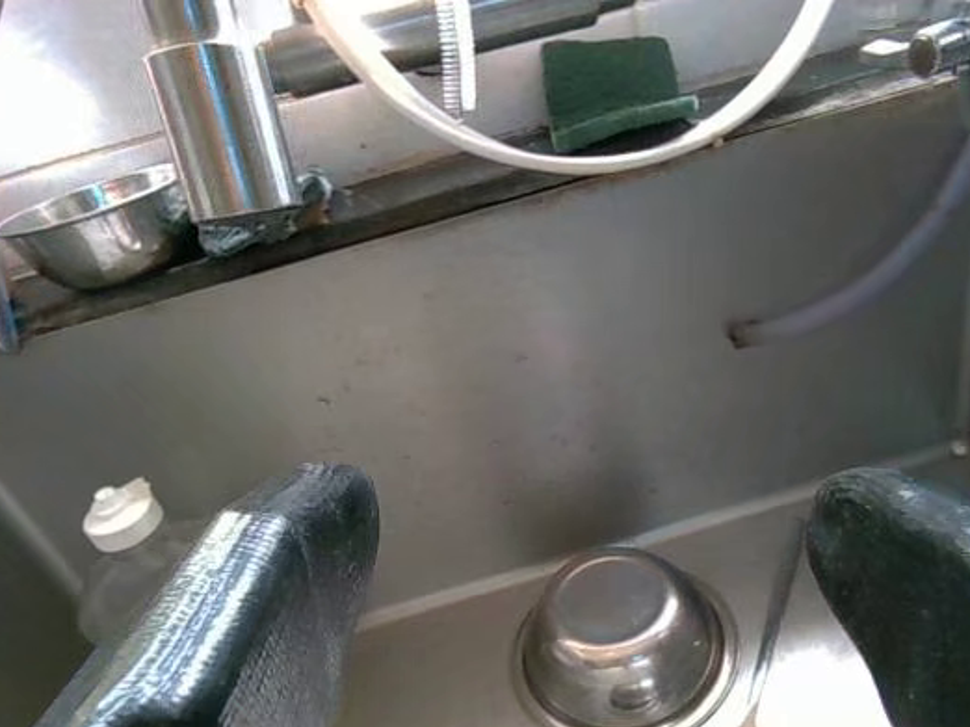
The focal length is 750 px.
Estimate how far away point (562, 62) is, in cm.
34.3
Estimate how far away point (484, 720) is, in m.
0.39
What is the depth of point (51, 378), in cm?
33.4
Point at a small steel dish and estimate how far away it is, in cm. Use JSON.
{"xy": [104, 233], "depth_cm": 31.1}
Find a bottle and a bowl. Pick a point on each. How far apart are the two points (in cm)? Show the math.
Bottle: pixel (125, 525), depth ≈ 30.7 cm
Bowl: pixel (625, 649), depth ≈ 36.1 cm
Difference across the image ≈ 22.1 cm
Depth difference = 36.1 − 30.7 = 5.4 cm
Distance = √(difference across the image² + depth difference²) = √(22.1² + 5.4²) = 22.8 cm
